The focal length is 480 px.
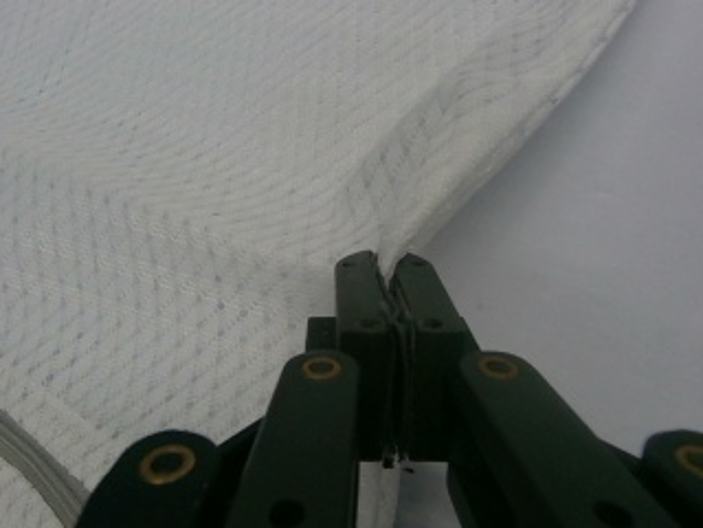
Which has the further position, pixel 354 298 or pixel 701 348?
pixel 701 348

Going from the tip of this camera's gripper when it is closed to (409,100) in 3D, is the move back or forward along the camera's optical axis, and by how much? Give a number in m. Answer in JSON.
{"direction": "forward", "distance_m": 0.042}

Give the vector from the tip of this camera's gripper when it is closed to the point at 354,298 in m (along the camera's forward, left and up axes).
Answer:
(-0.025, 0.005, 0.000)

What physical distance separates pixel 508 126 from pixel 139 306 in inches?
4.49

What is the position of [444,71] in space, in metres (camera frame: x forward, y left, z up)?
(0.156, -0.030, 0.063)

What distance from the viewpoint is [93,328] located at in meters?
0.139

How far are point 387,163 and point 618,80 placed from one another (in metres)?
0.083

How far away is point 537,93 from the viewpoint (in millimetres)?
131

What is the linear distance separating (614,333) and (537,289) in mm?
22

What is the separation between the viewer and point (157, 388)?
0.124m

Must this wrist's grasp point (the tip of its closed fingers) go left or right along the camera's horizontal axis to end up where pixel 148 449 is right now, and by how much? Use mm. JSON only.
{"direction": "left", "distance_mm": 31}

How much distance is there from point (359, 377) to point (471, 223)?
0.074 meters

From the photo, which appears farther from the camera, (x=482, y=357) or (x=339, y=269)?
(x=339, y=269)

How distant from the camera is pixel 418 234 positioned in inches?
4.62

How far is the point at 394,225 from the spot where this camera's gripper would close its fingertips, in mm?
19

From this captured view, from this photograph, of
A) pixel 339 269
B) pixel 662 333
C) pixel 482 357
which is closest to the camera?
pixel 482 357

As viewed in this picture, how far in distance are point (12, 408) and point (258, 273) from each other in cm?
7.9

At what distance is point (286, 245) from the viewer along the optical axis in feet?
0.439

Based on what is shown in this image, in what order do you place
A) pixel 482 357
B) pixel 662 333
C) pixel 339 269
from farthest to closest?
pixel 662 333, pixel 339 269, pixel 482 357

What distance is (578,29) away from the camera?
0.489 feet

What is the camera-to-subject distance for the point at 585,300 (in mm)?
132

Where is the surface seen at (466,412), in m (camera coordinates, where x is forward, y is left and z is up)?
(0.068, -0.016, -0.021)

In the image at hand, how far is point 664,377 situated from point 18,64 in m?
0.265

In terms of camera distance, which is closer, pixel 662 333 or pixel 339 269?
pixel 339 269

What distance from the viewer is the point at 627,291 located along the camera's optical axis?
132mm

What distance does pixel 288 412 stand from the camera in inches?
2.47

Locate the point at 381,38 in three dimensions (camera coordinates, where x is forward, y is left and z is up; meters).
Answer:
(0.172, -0.011, 0.081)
